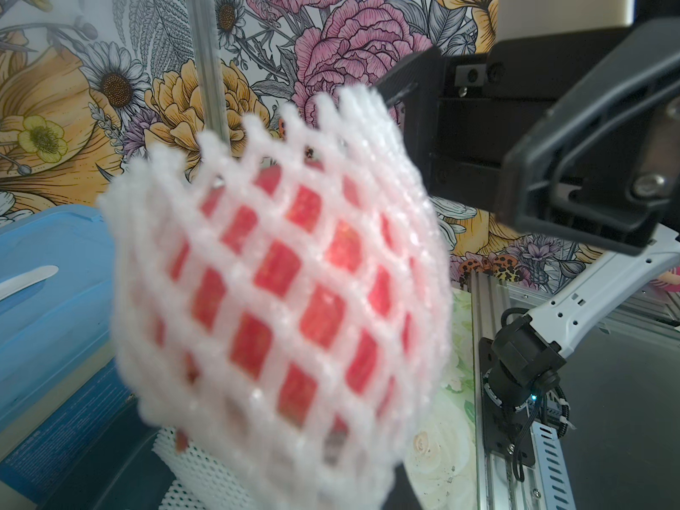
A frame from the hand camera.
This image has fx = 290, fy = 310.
I'm aiming for the blue rectangular label: left or right from here?
Answer:
left
What depth would a depth sensor at the camera report for the blue rectangular label? Give it in meters. Leave out the unit.
Answer:
0.278
Seen from my wrist camera, is the blue rectangular label above or below my line, and how far? Give it in meters. Leave out the unit. Count down as positive.
Answer:
+0.216
